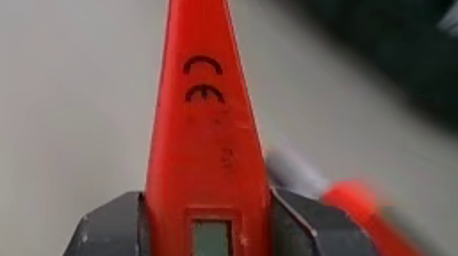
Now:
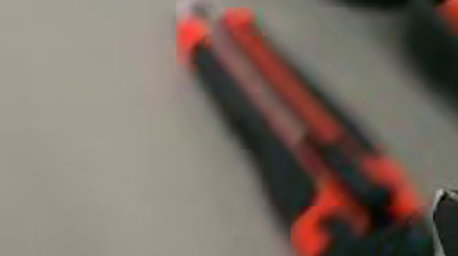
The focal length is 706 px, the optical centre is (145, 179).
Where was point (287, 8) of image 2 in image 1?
[387, 155]
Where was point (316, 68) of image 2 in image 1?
out of view
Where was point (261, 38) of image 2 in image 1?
out of view
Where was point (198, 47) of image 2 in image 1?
out of view
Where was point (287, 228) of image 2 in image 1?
out of view
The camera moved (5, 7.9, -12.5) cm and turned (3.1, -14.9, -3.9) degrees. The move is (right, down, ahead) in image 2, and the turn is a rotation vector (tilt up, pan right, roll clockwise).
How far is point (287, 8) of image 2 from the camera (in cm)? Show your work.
Same point in image 1: (387, 155)
Lens distortion: small
Corrected for the turn = (387, 155) rotated by (-3.1, 14.9, 3.9) degrees = (618, 218)
Shift in x = 618 − 287 = 331 px
Pixels from centre = 618 − 145 = 473 px
Depth = (focal length × move right − pixels from centre × move ahead) ÷ shift = (706 × 5 − 473 × (-12.5)) ÷ 331 = (3530 − (-5912.5)) ÷ 331 = 9442.5 ÷ 331 = 28.5 cm
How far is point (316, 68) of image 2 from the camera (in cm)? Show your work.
Same point in image 1: out of view, so can't triangulate
Estimated depth ≈ 25.5 cm
